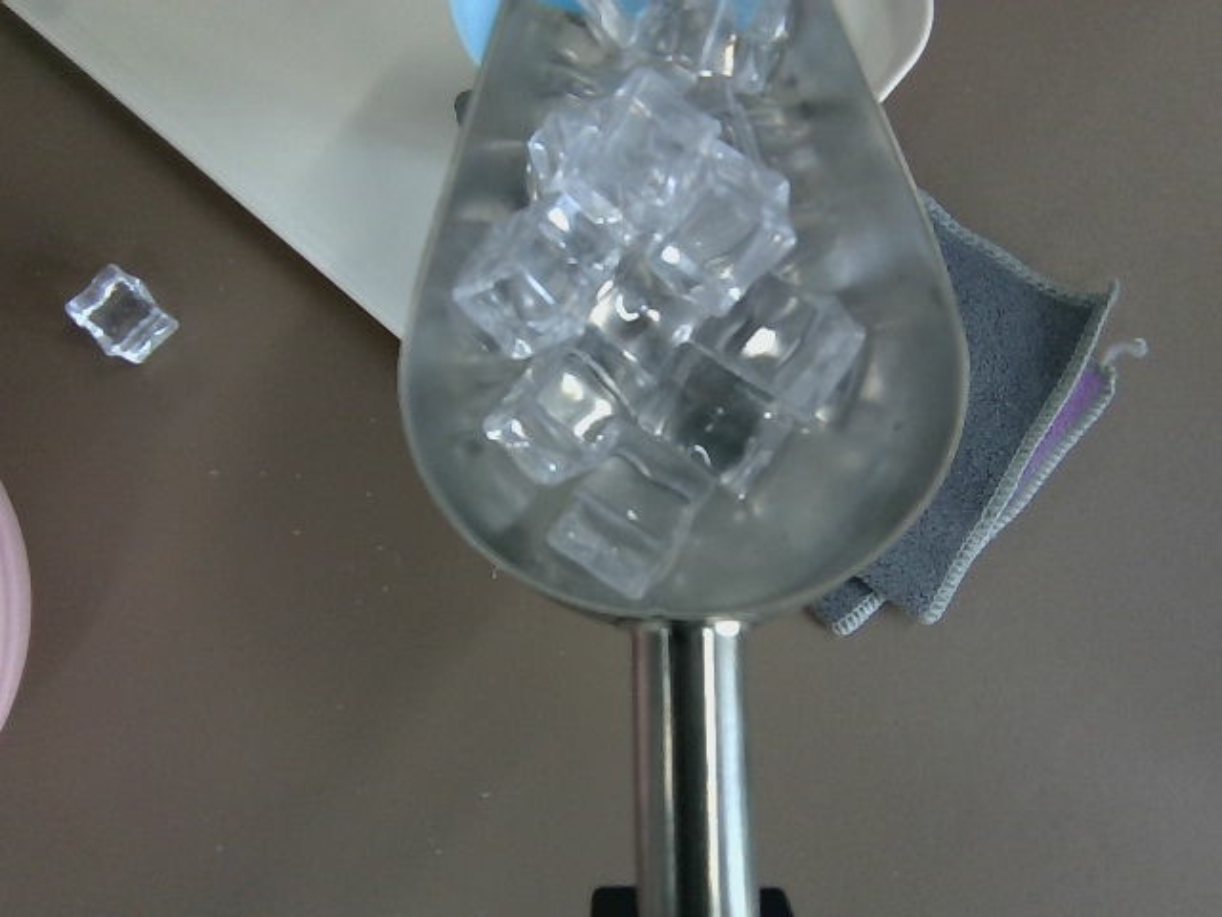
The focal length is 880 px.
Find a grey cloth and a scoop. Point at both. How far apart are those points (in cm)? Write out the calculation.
Grey cloth: at (1041, 386), depth ≈ 30.7 cm
Scoop: at (854, 478), depth ≈ 17.1 cm
Difference across the image ≈ 10.6 cm
Depth difference = 30.7 - 17.1 = 13.6 cm
Distance = √(difference across the image² + depth difference²) = √(10.6² + 13.6²) = 17.2 cm
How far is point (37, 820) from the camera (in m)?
0.302
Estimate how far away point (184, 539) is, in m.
0.308
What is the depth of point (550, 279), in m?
0.163
